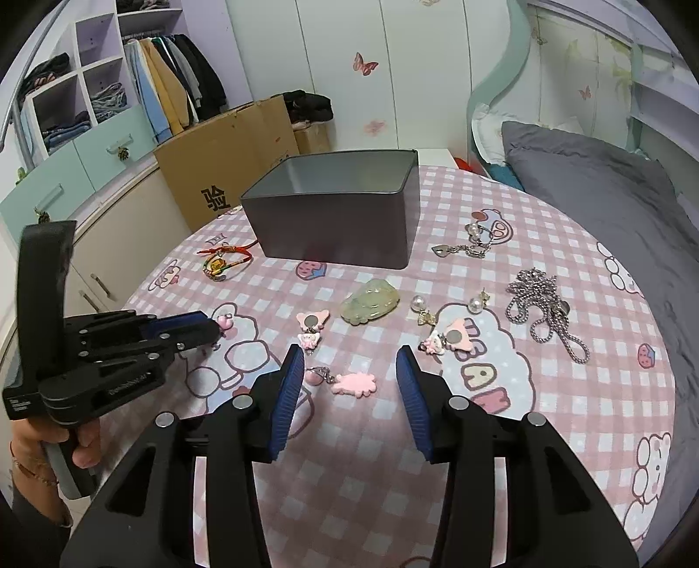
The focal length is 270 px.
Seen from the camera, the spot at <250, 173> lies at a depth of 76 centimetres.
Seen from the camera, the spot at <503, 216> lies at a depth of 24 centimetres.
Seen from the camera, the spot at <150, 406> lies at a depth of 15 centimetres.
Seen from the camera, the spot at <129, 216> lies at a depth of 69 centimetres.
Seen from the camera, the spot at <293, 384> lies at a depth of 10 centimetres.
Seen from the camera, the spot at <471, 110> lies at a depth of 103 centimetres.
